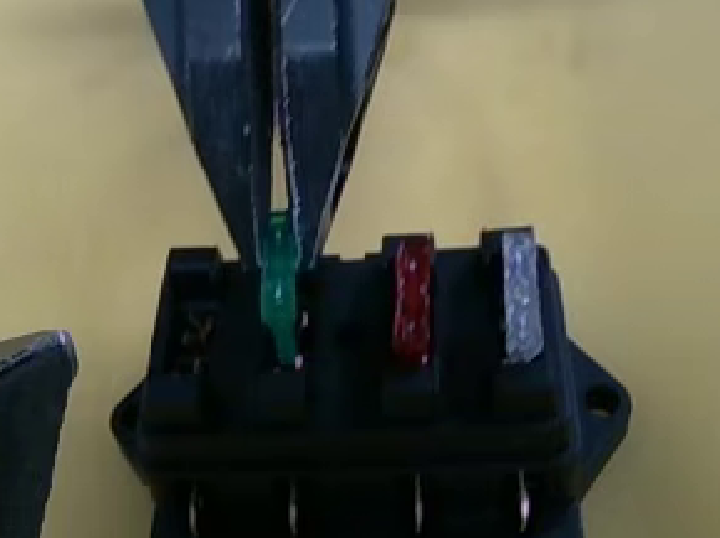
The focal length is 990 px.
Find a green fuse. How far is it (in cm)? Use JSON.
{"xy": [279, 251], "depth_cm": 13.3}
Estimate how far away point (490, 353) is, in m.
0.134
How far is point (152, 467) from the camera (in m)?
0.136
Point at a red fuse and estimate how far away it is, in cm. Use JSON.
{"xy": [413, 261], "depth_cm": 13.5}
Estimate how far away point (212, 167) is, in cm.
13.1
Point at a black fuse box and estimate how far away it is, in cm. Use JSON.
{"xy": [363, 462], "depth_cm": 13.3}
